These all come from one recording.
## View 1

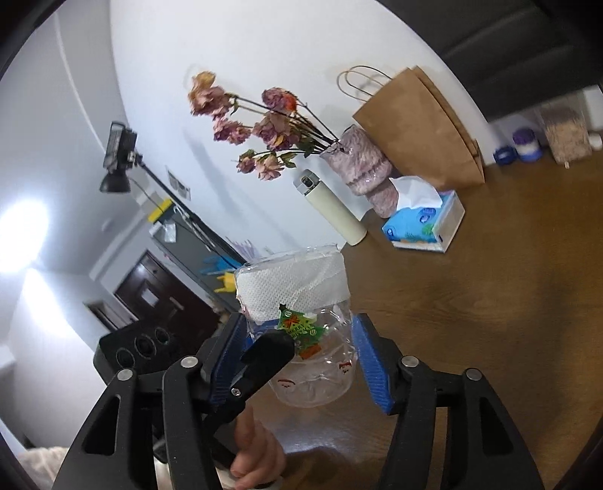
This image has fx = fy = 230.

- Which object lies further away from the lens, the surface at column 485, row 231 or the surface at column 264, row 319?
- The surface at column 485, row 231.
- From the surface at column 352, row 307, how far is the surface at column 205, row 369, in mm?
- Roughly 384 mm.
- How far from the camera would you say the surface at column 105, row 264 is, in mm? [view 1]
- Roughly 3168 mm.
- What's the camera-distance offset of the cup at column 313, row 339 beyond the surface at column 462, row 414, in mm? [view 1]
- Roughly 71 mm.
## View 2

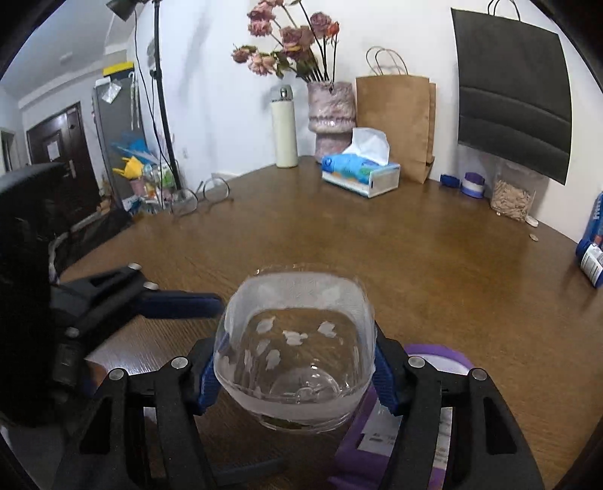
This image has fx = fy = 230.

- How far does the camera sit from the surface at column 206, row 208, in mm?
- Roughly 423 mm.
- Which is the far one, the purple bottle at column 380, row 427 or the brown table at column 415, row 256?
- The brown table.
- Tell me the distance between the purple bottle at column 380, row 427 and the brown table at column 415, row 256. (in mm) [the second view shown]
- Roughly 223 mm.
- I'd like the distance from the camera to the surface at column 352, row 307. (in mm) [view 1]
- Roughly 428 mm.
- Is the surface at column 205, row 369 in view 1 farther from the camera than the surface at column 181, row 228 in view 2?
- No.
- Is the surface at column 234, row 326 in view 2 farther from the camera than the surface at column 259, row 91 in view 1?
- No.
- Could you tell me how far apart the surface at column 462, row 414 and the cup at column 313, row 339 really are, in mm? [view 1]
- Roughly 85 mm.
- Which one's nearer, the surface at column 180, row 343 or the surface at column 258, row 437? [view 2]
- The surface at column 258, row 437.
